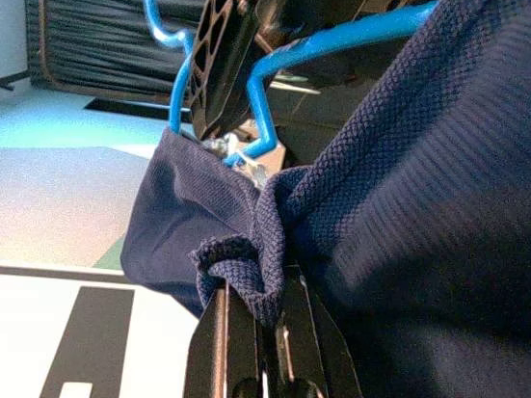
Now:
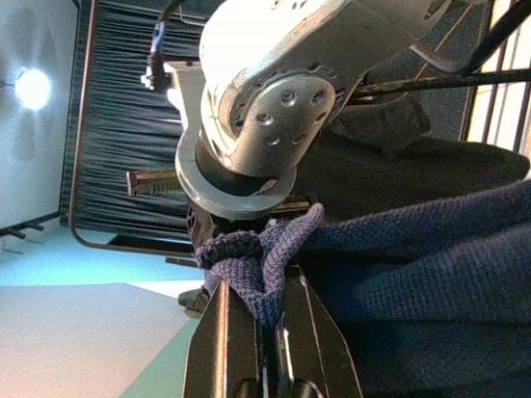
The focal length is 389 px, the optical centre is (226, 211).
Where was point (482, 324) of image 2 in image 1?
on the gripper
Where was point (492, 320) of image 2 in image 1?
on the gripper
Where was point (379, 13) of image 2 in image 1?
out of view
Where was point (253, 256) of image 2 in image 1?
on the gripper
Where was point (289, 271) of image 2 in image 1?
on the gripper
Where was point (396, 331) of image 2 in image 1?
on the gripper
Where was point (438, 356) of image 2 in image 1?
on the gripper
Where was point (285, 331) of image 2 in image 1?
on the gripper
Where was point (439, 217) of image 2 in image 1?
on the gripper
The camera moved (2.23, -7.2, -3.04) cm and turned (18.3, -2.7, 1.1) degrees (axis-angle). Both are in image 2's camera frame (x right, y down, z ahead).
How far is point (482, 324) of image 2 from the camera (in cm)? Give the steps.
In image 1: it moves with the camera, so can't triangulate
Estimated depth ≈ 8.2 cm
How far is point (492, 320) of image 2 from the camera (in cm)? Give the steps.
In image 1: it moves with the camera, so can't triangulate
Estimated depth ≈ 8.1 cm
